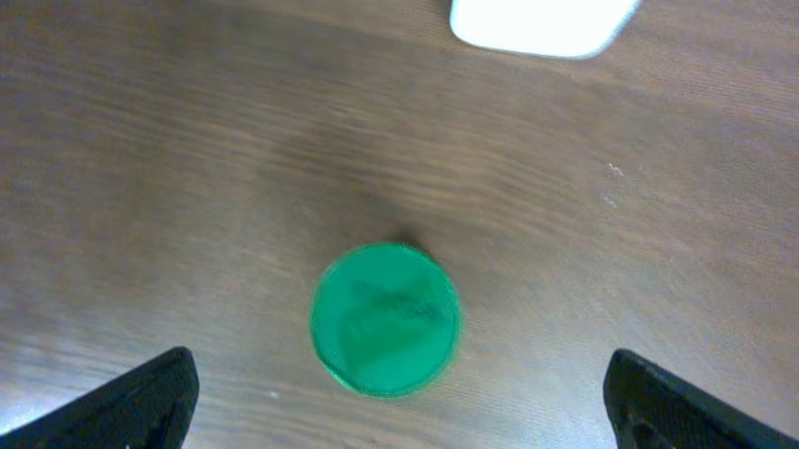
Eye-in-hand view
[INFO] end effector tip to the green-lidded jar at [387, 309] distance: 8 cm.
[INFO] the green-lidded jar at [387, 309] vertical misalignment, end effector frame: 4 cm down.
